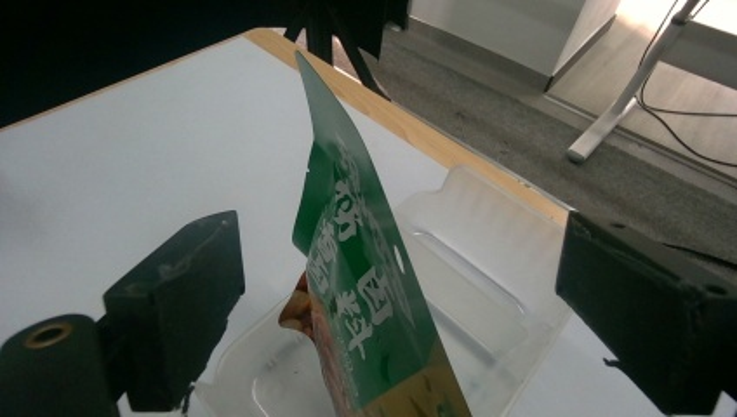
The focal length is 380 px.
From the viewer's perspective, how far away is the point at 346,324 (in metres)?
0.161

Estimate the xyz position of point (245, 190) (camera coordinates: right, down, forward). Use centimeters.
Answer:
(-12.7, -1.9, 39.4)

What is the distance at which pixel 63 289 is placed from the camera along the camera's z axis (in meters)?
0.318

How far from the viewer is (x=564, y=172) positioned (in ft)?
4.346

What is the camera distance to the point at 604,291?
7.7 centimetres

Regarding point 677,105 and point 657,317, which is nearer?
point 657,317

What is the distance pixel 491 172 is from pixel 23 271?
47.0 centimetres

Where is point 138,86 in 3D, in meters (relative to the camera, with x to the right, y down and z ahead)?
(-0.301, -0.160, 0.492)

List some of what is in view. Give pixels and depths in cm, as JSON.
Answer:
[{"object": "tray", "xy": [485, 261], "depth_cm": 34.1}, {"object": "pouch", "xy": [365, 287], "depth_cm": 14.7}]

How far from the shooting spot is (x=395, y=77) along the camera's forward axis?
1.618m

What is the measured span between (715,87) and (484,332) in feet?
6.960

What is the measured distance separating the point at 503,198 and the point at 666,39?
1.456 m

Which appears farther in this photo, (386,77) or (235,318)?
(386,77)

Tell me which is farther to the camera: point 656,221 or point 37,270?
point 656,221

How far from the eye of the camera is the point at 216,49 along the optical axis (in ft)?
1.802

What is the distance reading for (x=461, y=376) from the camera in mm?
291

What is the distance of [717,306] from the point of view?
0.185ft

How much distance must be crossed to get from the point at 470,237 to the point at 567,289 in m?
0.252
